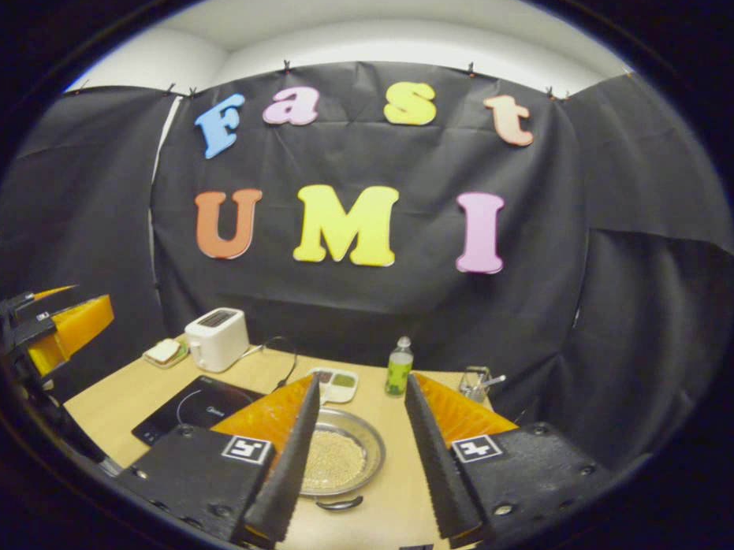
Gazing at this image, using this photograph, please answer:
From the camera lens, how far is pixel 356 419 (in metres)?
0.489

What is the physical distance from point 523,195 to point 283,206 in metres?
0.885

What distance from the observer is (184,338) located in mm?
738

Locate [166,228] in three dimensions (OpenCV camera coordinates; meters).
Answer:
(-0.834, -0.227, 0.791)

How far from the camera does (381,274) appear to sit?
0.869 meters

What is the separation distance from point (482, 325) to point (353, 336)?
486mm

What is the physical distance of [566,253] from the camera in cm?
75.3

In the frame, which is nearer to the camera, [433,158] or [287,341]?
[433,158]

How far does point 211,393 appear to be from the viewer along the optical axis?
1.525 feet

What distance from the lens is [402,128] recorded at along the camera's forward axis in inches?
30.84

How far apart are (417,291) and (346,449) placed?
2.003ft

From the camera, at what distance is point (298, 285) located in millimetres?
897

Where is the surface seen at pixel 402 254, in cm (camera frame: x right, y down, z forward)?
(12.2, -7.8, 85.4)

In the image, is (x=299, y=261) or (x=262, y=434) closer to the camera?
(x=262, y=434)

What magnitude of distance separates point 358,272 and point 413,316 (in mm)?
265

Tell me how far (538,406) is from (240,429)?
4.074ft

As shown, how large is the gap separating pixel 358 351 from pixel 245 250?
602mm

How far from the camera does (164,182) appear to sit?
2.404 feet

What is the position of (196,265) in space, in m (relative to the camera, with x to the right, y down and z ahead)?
(-0.692, -0.046, 0.856)

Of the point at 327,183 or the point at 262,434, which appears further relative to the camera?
the point at 327,183

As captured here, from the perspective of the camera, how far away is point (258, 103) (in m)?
0.751
